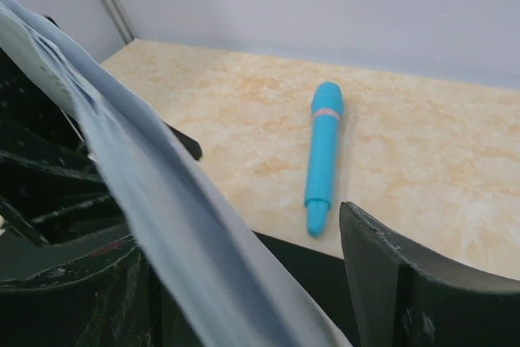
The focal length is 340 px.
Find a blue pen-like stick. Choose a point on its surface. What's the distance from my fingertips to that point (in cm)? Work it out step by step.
Where the fingertips would meet: pixel (266, 210), depth ≈ 14.9 cm
Blue pen-like stick: pixel (328, 99), depth ≈ 45.8 cm
Forward = object depth - fingertip depth = 45.8 - 14.9 = 30.9 cm
Right of the fingertips ≈ 7.7 cm
Down from the fingertips ≈ -10.9 cm
Total distance = √(forward² + right² + down²) = √(30.9² + 7.7² + (-10.9)²) = 33.7 cm
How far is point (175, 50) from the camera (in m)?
0.747
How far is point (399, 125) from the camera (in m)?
0.456
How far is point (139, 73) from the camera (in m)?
0.711
